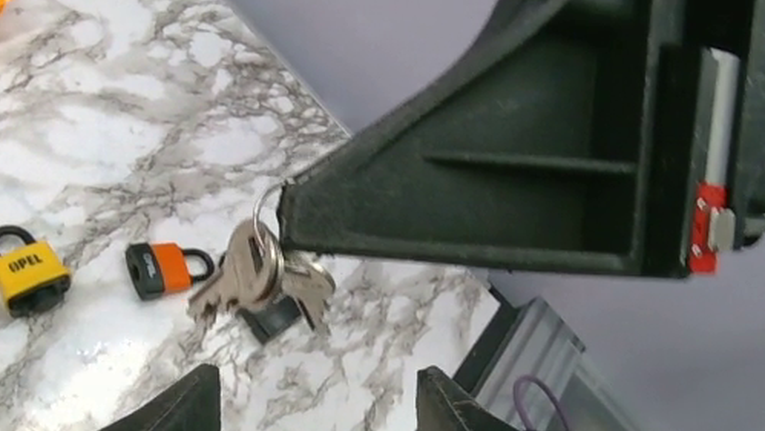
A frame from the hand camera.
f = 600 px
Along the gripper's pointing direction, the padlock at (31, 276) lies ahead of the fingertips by 211 mm.
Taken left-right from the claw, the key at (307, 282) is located 2 mm to the left.
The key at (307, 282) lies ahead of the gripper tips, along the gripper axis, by 13 mm.
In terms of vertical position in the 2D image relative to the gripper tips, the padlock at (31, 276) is further up.
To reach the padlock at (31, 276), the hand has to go left.
